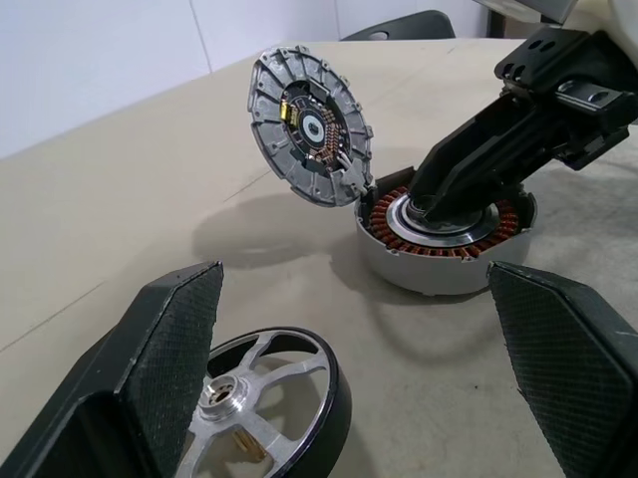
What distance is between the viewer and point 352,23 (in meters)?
0.927

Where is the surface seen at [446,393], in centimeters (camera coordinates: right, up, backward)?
(5.1, -6.2, -15.7)

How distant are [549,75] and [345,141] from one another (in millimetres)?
105

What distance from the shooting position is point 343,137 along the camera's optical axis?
0.746 feet

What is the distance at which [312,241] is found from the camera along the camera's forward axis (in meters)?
0.252

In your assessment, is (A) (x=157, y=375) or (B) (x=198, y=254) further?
(B) (x=198, y=254)

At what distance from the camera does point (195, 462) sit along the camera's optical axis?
0.117 metres

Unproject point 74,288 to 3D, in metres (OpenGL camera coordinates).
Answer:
(-0.162, -0.032, -0.256)

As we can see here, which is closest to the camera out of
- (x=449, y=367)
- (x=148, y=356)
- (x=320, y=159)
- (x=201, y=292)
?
(x=148, y=356)

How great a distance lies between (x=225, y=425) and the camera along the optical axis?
0.126 metres

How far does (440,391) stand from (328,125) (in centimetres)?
15.0

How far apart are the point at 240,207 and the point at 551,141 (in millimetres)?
207

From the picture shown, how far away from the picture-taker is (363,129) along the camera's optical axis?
0.233 m

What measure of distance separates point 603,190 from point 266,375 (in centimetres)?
23.7

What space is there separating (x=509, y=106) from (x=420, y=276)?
0.099 meters

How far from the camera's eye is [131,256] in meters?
0.274

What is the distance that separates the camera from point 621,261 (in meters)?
0.197

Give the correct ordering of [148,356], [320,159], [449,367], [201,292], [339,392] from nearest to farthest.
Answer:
[148,356]
[201,292]
[339,392]
[449,367]
[320,159]

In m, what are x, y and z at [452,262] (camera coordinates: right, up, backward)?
(0.060, -0.010, -0.177)

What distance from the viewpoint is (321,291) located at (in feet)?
0.710

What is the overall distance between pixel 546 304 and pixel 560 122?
127 mm

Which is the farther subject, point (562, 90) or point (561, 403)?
point (562, 90)

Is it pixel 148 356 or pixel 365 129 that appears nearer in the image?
pixel 148 356
